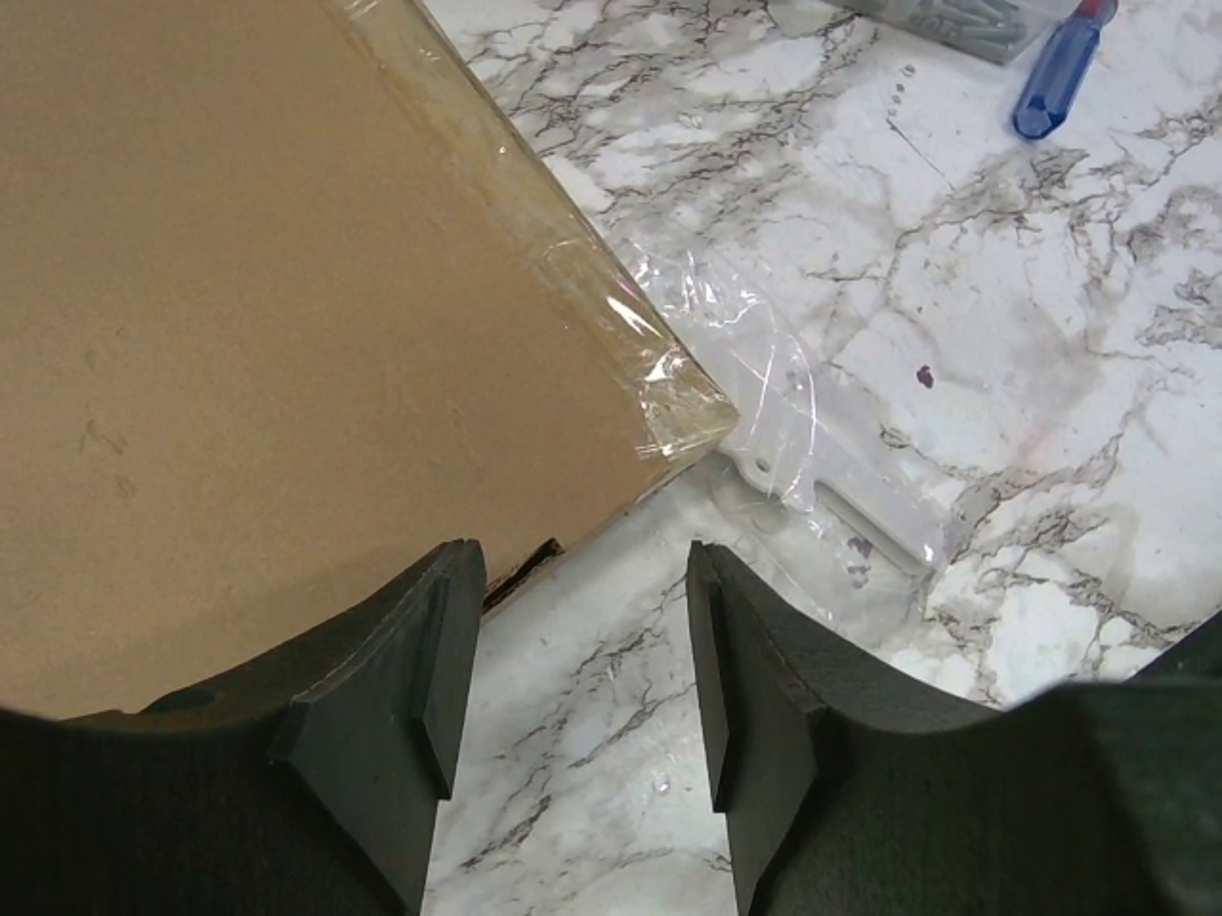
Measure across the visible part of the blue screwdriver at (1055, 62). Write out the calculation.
True size ≈ 2.3 cm
Edges: (1038, 54), (1083, 75)
Size in the image = √((1083 - 1038)² + (75 - 54)²) = 50 px
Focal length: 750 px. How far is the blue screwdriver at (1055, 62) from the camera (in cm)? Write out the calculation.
Distance from the camera = focal length · true size / size in the image = 750 · 2.3 / 50 = 34.5 cm
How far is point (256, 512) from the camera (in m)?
0.165
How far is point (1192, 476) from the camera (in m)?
0.325
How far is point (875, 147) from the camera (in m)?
0.328
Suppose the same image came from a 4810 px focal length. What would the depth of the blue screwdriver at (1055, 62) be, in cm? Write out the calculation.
Distance from the camera = focal length · true size / size in the image = 4810 · 2.3 / 50 = 221.3 cm
